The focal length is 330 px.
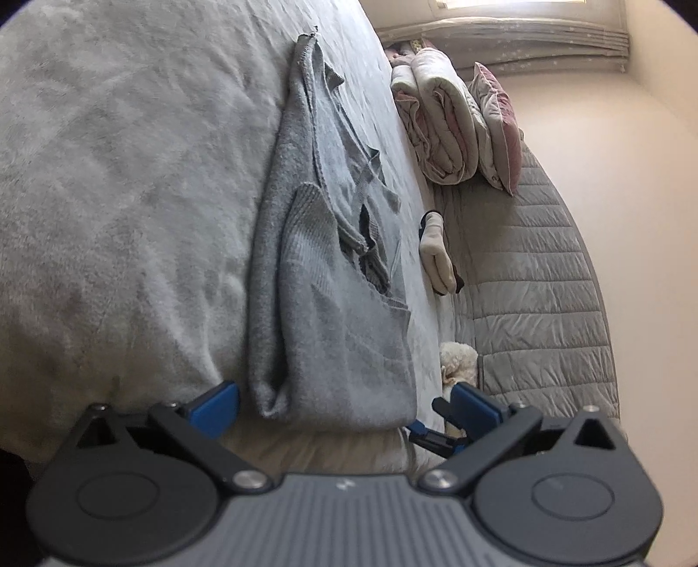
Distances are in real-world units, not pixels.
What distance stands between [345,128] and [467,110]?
945 mm

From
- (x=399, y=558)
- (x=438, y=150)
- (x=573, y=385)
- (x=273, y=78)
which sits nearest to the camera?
(x=399, y=558)

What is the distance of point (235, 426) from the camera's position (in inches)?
5.48

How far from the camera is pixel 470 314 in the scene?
3.422 ft

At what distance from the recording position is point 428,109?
1.000 m

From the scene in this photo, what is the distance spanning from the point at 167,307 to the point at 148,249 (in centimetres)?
2.3

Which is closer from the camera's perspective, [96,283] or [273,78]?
[96,283]

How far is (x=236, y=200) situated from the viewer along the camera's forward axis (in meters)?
0.161

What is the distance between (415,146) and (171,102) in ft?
3.879

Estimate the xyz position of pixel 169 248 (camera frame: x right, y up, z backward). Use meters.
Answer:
(-0.069, 0.023, -0.114)

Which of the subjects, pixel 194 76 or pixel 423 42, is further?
pixel 423 42

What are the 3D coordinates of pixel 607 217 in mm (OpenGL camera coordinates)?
(1225, 417, -1114)

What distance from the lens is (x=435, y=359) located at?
69.3cm

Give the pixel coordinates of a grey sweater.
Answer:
(323, 314)

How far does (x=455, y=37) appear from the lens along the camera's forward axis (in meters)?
1.629

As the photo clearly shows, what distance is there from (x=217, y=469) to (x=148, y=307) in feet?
0.216

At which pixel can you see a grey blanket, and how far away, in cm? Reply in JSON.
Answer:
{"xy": [109, 196], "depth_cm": 8.6}

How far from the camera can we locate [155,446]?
0.080m

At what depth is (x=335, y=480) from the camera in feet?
0.204
